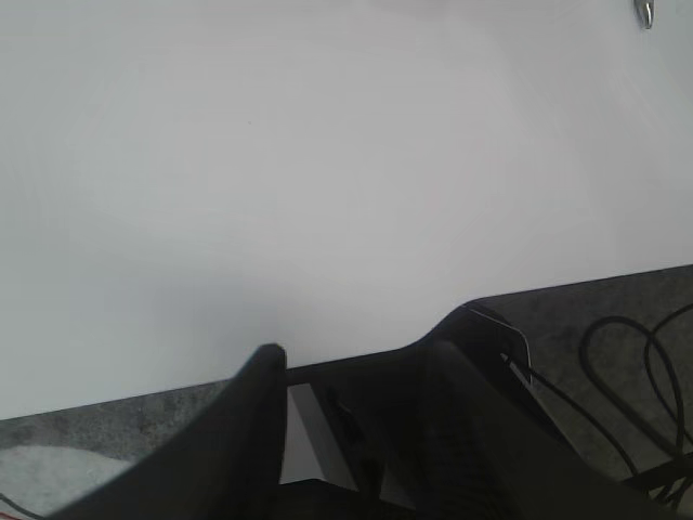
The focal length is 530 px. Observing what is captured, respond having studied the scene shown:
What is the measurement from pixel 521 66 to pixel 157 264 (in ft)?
0.904

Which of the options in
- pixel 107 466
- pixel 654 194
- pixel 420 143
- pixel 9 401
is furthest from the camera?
pixel 107 466

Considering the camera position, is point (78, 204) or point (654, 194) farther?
point (654, 194)

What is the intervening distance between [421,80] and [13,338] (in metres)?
0.291

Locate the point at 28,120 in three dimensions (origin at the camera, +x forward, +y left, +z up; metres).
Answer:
(0.304, 0.180, 0.069)

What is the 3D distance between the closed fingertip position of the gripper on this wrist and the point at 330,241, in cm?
22.3

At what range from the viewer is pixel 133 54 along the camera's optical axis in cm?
31.7

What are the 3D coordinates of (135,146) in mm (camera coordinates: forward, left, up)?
(316, 124, 56)

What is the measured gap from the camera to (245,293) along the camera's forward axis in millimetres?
328

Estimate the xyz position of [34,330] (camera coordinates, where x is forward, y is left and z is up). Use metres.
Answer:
(0.302, 0.176, -0.050)

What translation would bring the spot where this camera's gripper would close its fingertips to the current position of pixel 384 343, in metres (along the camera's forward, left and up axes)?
(0.226, -0.023, -0.034)

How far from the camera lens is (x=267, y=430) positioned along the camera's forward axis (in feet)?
0.320

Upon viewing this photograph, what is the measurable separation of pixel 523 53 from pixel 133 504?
0.379 meters

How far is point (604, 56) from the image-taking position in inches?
15.23

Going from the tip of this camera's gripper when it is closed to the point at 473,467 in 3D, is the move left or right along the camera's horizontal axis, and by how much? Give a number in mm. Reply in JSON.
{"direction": "right", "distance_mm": 18}

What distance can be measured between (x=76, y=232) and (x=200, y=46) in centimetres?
13.3

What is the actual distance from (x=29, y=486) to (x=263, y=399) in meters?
1.336

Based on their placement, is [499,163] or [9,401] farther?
[499,163]

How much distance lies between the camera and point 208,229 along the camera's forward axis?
0.324m

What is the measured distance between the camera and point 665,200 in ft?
1.294

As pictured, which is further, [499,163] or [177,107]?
[499,163]

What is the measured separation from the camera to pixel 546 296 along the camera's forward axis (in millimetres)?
1520

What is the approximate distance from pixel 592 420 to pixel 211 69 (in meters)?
1.570

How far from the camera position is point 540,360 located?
1511 millimetres

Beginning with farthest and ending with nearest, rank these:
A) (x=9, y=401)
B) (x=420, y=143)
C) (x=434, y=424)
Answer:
(x=420, y=143), (x=9, y=401), (x=434, y=424)

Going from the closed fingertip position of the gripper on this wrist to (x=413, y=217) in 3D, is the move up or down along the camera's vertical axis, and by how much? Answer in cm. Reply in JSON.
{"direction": "up", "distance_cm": 4.8}

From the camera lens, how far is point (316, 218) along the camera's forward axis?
1.111ft
